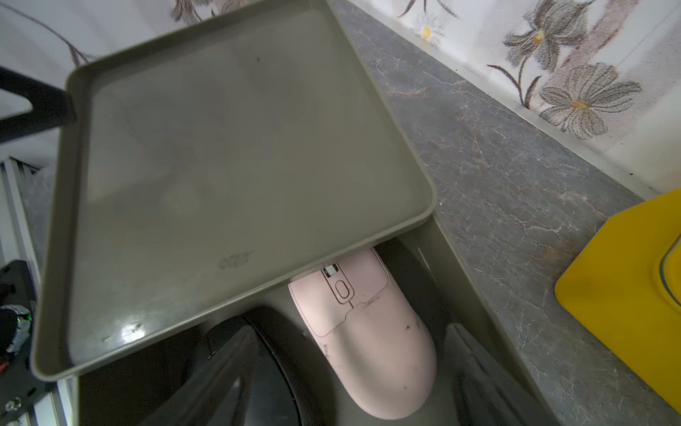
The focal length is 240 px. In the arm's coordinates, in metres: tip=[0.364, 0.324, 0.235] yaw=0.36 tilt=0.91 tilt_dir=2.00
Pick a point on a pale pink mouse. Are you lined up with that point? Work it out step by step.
Pale pink mouse: at (368, 331)
Where the gripper would land if lowered vertically: (352, 339)
Gap right in the picture ~ 0.008 m
Gap up in the picture ~ 0.004 m
Picture right, in the arm's axes = (cos(yaw), sin(yaw)) = (cos(0.36), sin(0.36)) = (0.936, 0.352)
Picture up, in the arm's axes = (-sin(yaw), cos(yaw)) = (-0.352, 0.936)
Move = gap right * picture right + gap up * picture up = 0.008 * (0.936, 0.352) + 0.004 * (-0.352, 0.936) = (0.006, 0.007) m
Goal = tip + move = (0.364, 0.324) + (0.006, 0.007) = (0.370, 0.331) m
Length of the move = sqrt(0.006**2 + 0.007**2) = 0.009 m
Lined up (within 0.02 m)? 0.009 < 0.02, so yes
